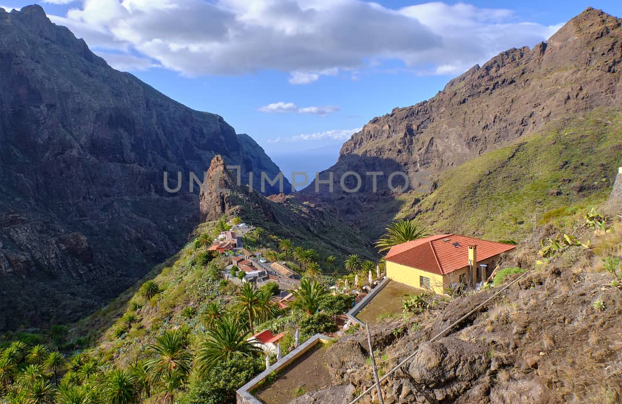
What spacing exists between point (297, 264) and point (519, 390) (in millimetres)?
46239

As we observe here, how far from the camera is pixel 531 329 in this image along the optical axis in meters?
8.98

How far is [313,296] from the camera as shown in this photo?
86.0ft

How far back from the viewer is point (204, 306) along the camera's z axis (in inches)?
1575

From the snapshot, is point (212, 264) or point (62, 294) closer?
point (212, 264)

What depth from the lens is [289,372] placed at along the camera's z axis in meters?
17.5

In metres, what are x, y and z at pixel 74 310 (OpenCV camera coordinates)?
(-38.37, 17.43, 64.28)

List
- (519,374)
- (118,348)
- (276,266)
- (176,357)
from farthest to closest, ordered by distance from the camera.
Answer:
(276,266), (118,348), (176,357), (519,374)

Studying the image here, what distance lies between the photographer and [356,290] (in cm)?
3064

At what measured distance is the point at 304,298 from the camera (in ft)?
86.5

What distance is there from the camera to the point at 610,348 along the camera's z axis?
25.3 ft

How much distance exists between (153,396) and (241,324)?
6.24m

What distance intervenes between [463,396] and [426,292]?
53.8 feet

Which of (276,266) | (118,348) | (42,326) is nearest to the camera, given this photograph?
(118,348)

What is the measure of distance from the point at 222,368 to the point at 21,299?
199ft

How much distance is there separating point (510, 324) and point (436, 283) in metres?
15.9

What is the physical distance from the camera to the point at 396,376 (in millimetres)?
9166

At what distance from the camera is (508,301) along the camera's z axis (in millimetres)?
11374

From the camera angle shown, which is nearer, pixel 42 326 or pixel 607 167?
pixel 42 326

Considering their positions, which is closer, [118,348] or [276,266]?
[118,348]

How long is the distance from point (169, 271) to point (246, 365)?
44.3m

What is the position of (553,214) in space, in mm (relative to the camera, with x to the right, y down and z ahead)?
(15160, 753, 25921)

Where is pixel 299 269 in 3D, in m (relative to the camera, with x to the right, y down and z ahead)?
(-1.54, 8.43, 50.99)
